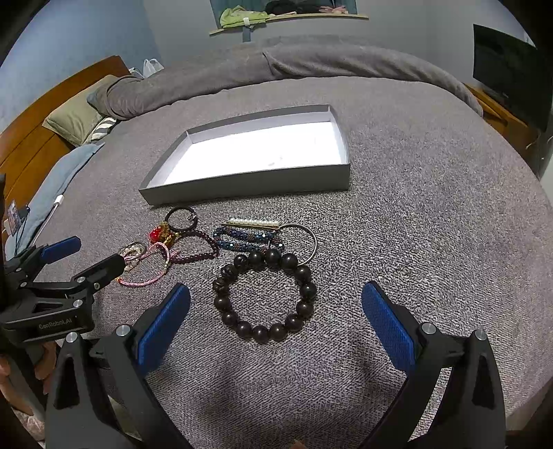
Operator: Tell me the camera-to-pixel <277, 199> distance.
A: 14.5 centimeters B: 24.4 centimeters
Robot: B
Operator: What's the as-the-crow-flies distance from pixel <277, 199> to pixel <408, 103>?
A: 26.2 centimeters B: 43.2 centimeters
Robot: B
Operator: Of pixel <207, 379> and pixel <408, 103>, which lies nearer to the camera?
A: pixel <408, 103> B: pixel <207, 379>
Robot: B
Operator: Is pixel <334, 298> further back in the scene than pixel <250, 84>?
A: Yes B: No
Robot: B
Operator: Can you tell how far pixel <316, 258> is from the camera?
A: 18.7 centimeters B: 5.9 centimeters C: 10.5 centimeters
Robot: A
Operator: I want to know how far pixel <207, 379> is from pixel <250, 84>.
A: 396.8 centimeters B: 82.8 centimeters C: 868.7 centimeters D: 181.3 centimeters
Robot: B
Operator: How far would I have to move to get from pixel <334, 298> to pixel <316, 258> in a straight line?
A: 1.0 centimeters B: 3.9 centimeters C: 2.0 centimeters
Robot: B
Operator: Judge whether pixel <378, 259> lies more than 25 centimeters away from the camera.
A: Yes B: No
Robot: B
